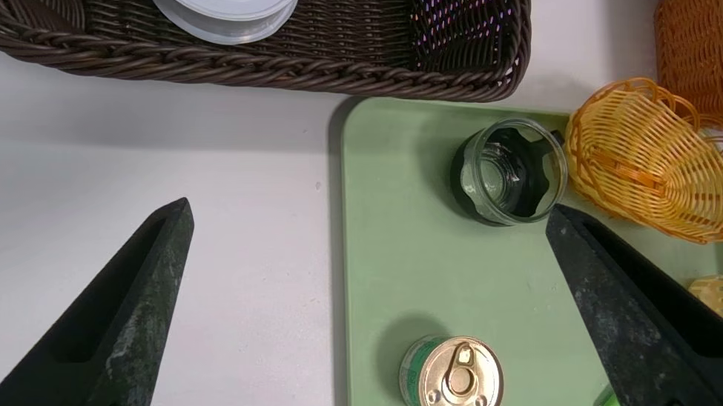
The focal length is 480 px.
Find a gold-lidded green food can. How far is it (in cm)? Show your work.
Position in the image: (449, 375)
Edges: (399, 385), (502, 387)
Size in pixels = sqrt((502 - 399)**2 + (387 - 385)**2) = 103 px
Real size ~ 7.0 cm
Depth = focal length * real size / size in pixels = 480 * 7.0 / 103 = 32.6 cm
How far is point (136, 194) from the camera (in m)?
0.31
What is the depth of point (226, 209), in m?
0.33
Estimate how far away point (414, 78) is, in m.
0.27
